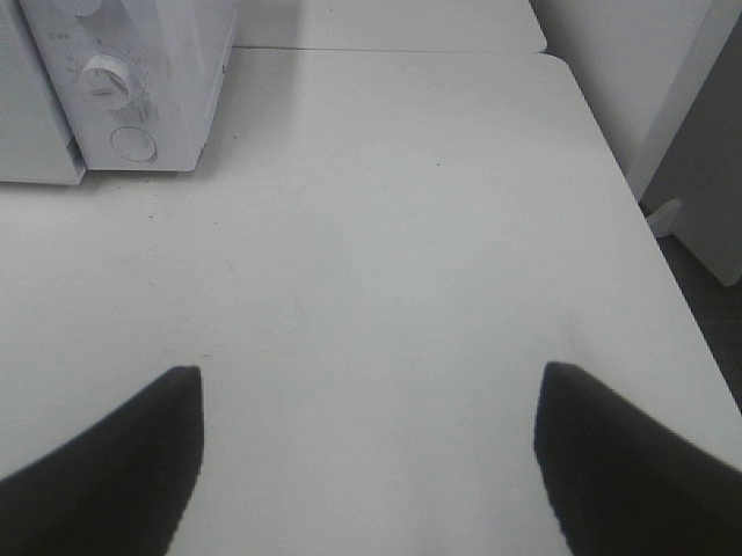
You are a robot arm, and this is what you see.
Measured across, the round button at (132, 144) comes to 37 mm.
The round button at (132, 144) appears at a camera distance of 488 mm.
